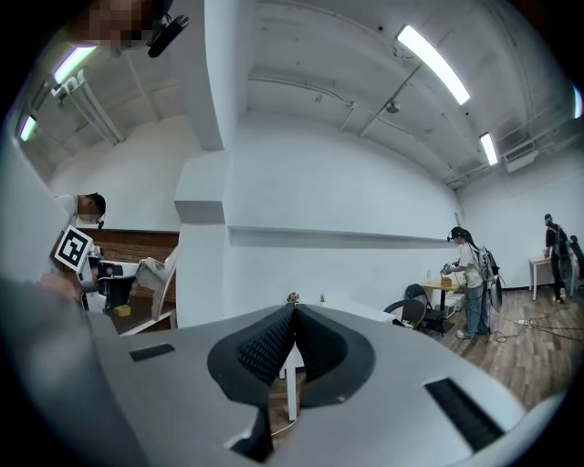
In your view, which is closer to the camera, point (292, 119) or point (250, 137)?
point (250, 137)

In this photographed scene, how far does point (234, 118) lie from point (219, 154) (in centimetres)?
56.4

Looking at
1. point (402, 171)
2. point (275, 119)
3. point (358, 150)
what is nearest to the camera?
point (275, 119)

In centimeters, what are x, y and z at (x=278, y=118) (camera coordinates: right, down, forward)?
(-20.0, -156.3, 150.9)

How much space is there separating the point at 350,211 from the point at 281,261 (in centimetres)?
91.8

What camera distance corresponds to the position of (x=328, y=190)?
1429mm

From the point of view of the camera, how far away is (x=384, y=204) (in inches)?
63.10

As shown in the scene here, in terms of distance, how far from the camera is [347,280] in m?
1.454

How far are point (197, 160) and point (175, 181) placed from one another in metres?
0.401

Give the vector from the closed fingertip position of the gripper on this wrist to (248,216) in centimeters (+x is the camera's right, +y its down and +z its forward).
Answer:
(-39.2, -21.7, 107.2)

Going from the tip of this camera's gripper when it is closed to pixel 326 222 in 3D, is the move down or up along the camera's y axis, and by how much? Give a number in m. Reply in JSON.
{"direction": "up", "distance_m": 0.183}

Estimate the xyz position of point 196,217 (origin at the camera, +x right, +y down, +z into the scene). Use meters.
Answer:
(-0.819, -0.149, 1.020)

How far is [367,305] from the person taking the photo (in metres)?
1.461

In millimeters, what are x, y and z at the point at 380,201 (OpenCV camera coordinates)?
(1136, -445, 1599)

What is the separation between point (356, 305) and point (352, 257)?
539mm

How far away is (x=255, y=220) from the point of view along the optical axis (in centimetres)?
118.6

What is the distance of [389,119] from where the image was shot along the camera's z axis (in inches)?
54.86

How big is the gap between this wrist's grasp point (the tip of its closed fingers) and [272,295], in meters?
1.276

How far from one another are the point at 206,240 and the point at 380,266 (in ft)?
6.437

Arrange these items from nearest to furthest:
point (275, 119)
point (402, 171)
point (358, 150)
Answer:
point (275, 119)
point (358, 150)
point (402, 171)

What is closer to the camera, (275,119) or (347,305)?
(347,305)

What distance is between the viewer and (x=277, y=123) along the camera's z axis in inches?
58.36

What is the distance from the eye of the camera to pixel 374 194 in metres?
1.593

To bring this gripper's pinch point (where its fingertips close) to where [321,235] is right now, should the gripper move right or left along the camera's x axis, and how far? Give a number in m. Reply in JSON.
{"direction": "right", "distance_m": 0.309}

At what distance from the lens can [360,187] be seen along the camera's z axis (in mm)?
1556

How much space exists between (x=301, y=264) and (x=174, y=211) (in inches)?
53.35
